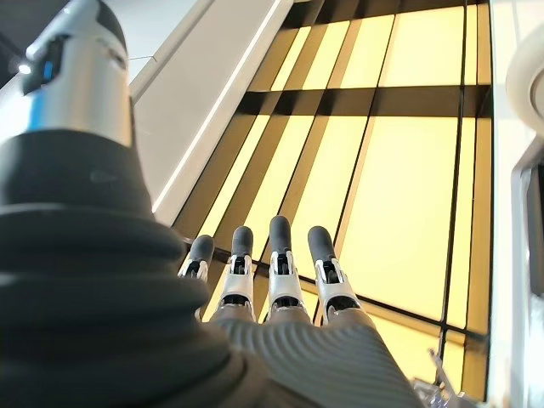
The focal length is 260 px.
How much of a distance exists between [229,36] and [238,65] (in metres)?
0.099

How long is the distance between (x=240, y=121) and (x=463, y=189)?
70.3cm

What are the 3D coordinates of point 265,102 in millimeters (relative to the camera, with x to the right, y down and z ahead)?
(41, -334, 1025)

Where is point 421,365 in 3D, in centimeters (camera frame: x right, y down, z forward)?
(29.3, 31.4, 47.9)

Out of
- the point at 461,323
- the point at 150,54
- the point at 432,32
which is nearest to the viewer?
the point at 461,323

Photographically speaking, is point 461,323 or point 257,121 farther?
point 257,121

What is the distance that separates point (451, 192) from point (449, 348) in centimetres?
33.6

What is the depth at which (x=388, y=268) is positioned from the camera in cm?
57.6

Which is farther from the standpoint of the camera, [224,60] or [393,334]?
[224,60]

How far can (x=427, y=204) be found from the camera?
2.071 ft

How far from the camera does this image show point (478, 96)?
0.726 m

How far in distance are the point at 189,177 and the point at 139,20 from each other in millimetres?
521

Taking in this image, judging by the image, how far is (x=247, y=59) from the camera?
1.020 meters

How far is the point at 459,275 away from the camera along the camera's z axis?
53.1cm

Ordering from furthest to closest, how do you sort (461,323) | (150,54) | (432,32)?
1. (432,32)
2. (150,54)
3. (461,323)

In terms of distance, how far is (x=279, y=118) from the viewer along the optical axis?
99.6cm

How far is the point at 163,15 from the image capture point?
2.641 ft

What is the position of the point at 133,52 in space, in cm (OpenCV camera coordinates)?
(-33.2, -37.2, 73.0)

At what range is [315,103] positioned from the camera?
940 mm

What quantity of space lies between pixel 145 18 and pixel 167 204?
1.958 ft

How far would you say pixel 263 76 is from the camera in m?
1.085

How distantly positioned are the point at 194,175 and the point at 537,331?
79.8cm

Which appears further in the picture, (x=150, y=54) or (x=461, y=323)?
(x=150, y=54)
